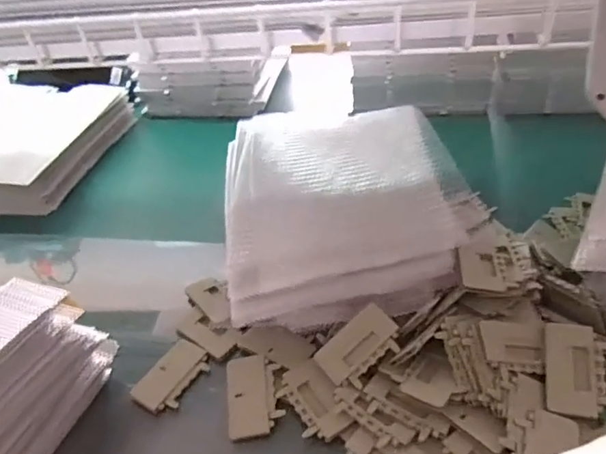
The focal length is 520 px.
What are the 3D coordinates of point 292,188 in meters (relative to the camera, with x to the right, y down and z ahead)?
(-0.013, -0.048, 0.651)

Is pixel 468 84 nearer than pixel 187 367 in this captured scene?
No

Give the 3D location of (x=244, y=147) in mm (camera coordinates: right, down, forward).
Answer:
(-85, -116, 755)

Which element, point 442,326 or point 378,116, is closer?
point 442,326

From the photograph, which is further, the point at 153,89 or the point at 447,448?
the point at 153,89

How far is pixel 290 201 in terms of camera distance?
0.634 metres

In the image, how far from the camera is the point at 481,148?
100.1cm

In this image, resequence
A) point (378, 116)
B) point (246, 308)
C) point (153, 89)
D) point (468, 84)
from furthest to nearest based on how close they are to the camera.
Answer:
1. point (153, 89)
2. point (468, 84)
3. point (378, 116)
4. point (246, 308)

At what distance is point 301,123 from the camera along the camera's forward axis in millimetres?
795

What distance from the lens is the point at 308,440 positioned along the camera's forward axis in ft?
1.665

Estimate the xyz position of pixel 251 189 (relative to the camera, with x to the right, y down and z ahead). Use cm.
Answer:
(-6.5, -4.8, 66.3)

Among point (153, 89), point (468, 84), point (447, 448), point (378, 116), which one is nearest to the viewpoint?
point (447, 448)

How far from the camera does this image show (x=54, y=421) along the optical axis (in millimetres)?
517

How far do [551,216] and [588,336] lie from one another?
26.4 cm

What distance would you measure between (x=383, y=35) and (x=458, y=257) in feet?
0.993

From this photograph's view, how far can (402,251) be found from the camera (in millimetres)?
584

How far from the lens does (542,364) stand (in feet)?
1.636

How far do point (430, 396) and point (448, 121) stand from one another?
658 mm

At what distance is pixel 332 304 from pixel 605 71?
1.288ft

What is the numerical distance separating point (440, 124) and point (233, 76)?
1.393 feet

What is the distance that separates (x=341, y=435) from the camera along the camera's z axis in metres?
0.497

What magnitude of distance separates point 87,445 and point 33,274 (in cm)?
132.8

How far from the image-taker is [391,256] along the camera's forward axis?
1.919 ft
